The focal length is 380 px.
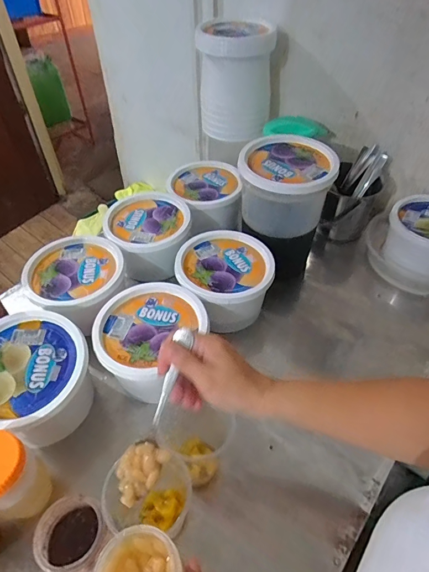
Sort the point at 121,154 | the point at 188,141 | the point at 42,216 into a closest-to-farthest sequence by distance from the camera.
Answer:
1. the point at 188,141
2. the point at 121,154
3. the point at 42,216

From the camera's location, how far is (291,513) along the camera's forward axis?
0.520 meters

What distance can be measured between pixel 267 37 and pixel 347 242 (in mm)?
497

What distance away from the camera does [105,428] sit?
23.93 inches

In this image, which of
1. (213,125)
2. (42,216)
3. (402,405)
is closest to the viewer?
(402,405)

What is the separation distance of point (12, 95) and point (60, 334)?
2143mm

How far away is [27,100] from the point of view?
2243 mm

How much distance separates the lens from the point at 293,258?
2.809 ft

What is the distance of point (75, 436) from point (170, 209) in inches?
18.33

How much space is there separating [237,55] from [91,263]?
55.7 cm

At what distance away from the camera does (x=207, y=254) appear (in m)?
0.698

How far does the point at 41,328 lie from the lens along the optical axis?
22.20 inches

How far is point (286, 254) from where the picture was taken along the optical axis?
84.9cm

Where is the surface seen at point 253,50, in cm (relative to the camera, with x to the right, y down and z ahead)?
(8.7, -52.5, 84.2)

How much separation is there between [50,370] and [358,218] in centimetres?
69.6

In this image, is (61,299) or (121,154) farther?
(121,154)

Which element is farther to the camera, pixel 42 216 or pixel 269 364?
pixel 42 216

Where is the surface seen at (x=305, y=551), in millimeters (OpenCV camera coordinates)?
(114, 332, 472)

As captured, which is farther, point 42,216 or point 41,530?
point 42,216

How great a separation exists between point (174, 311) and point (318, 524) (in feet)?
1.183

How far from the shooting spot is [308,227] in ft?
2.399

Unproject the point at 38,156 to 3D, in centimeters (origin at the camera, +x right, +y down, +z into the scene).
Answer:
(-114.4, -83.8, 245.2)

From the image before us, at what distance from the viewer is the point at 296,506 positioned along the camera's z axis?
0.538 meters
